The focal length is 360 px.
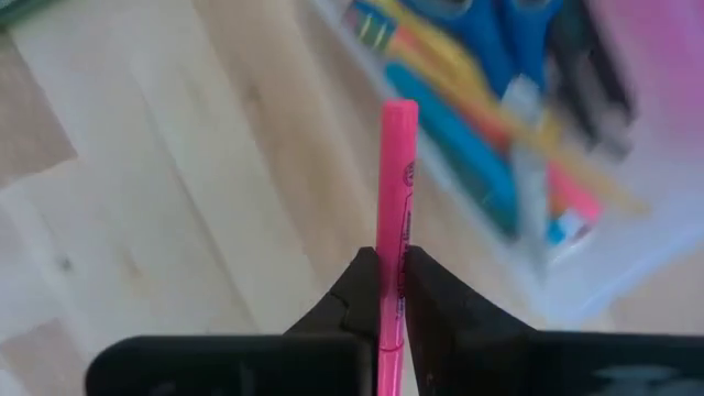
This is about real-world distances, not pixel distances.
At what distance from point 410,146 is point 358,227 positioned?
109mm

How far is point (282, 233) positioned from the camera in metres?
0.195

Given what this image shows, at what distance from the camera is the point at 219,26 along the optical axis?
0.583 ft

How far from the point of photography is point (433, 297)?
0.072m

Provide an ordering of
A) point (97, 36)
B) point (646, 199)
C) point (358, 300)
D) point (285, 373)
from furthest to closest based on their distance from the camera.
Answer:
1. point (646, 199)
2. point (97, 36)
3. point (358, 300)
4. point (285, 373)

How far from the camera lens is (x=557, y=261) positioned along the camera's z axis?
206 millimetres

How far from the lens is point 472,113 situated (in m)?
0.174

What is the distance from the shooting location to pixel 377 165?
19.3cm

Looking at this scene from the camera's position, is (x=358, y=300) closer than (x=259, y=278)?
Yes

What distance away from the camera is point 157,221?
7.45 inches

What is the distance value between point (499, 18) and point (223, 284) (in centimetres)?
19.2

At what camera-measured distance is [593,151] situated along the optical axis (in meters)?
0.192

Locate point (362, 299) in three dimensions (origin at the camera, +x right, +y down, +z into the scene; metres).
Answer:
(0.002, 0.020, 0.071)

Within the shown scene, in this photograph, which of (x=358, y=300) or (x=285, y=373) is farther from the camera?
(x=358, y=300)

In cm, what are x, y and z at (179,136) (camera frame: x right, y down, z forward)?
(-9.0, -3.3, 18.4)

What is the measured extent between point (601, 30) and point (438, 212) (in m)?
0.122

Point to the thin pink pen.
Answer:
[397,220]

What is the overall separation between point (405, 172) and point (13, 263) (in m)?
0.218
